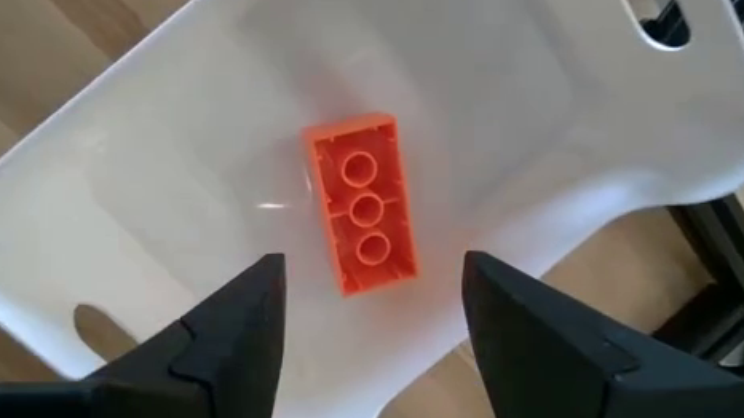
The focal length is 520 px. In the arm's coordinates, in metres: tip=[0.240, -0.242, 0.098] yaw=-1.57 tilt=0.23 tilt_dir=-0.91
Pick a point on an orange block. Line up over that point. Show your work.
Orange block: pixel (355, 157)
Spot straight below the gripper: (319, 185)
Offset right in the picture ≈ 0.013 m
Offset up in the picture ≈ 0.010 m
Picture right, in the arm's axes = (cos(yaw), sin(yaw)) = (cos(-1.57), sin(-1.57)) = (0.001, -1.000)
Picture up, in the arm's axes = (-sin(yaw), cos(yaw)) = (1.000, 0.001)
Move = offset right · picture right + offset up · picture up = 0.013 · (0.001, -1.000) + 0.010 · (1.000, 0.001) = (0.010, -0.013) m
Goal = tip + move = (0.240, -0.242) + (0.010, -0.013) = (0.250, -0.255) m
Length of the move = √(0.010² + (-0.013)²) = 0.016 m
Lined up already (within 0.02 m)? 0.016 < 0.02, so yes
